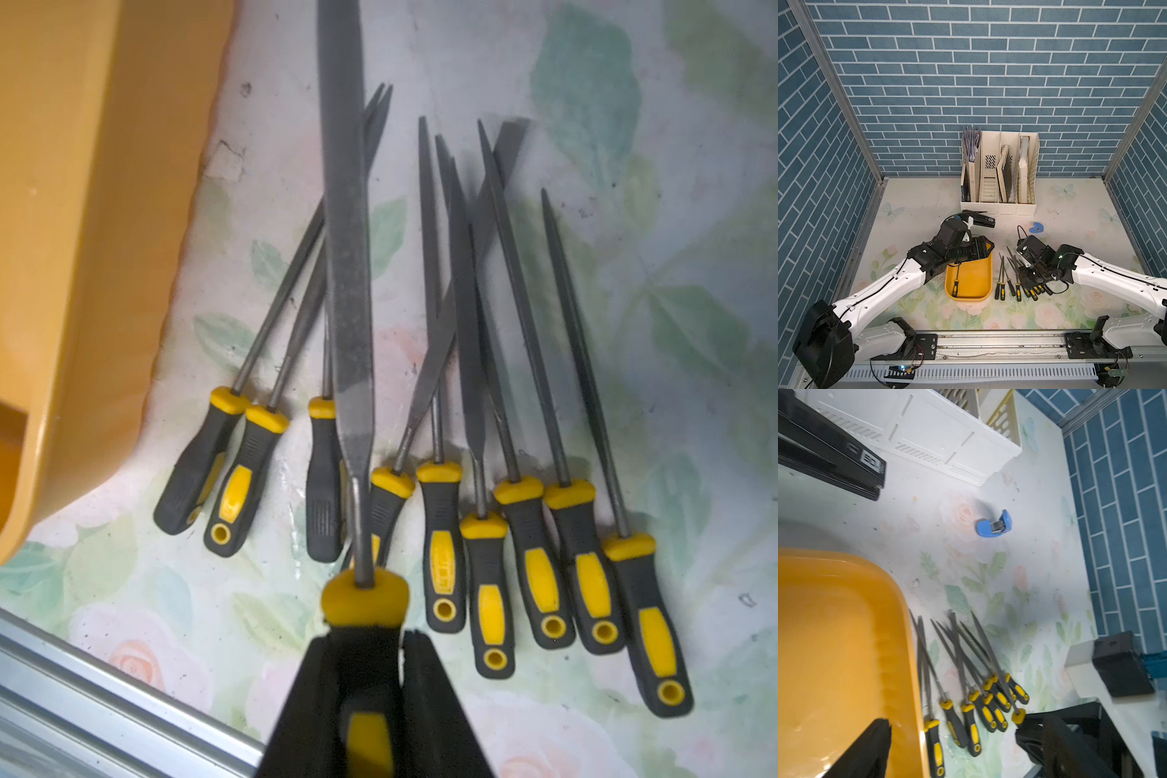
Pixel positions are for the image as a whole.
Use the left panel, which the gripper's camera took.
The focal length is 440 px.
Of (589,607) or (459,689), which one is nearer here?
(589,607)

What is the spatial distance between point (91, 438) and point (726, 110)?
22.7 centimetres

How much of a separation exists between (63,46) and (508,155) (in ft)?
0.562

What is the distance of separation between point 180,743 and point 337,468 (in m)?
0.165

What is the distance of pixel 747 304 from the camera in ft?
0.502

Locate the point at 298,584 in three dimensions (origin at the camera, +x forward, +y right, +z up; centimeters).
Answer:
(18.6, -4.0, -7.9)

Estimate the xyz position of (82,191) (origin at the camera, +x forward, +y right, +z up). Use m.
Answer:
(0.103, -0.076, 0.046)

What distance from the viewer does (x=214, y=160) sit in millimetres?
163

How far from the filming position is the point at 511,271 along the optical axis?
0.157m

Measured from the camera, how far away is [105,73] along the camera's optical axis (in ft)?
0.324

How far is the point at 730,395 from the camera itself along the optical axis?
15.8 cm

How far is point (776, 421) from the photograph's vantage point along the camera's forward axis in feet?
0.516

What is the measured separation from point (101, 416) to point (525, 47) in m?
0.182

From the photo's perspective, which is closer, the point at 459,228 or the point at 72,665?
the point at 459,228

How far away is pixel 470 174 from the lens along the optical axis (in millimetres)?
156

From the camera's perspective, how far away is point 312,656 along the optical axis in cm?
8.3

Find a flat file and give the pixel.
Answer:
(348, 283)

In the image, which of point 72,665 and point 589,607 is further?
point 72,665
